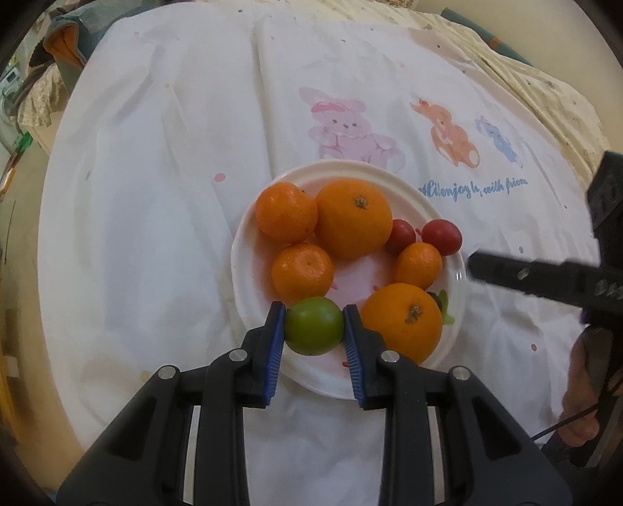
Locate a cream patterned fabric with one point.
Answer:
(545, 89)

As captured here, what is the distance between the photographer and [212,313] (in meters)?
0.15

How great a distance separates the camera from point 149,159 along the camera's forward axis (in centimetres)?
17.9

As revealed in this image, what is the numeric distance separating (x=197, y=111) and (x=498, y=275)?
12.37 inches

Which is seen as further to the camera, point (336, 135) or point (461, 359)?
point (336, 135)

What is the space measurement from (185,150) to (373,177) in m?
0.18

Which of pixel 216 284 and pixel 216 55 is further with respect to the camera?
pixel 216 55

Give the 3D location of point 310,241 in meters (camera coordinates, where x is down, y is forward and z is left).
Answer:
(-0.006, 0.173, 0.001)

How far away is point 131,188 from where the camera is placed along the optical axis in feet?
0.53

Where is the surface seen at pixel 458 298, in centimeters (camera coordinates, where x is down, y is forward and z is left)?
(4.3, 18.1, -12.8)

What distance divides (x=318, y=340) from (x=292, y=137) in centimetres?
20.1

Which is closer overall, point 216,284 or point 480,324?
point 216,284

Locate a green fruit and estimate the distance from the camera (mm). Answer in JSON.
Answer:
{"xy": [315, 330], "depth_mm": 106}

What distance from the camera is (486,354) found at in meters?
0.18

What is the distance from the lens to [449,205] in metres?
0.23

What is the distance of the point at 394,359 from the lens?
0.08 meters

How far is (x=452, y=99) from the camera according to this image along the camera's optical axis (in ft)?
1.11

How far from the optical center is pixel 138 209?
0.16m

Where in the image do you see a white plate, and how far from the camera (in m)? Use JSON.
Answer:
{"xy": [248, 249], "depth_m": 0.164}

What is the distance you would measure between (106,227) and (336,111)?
27.7 centimetres
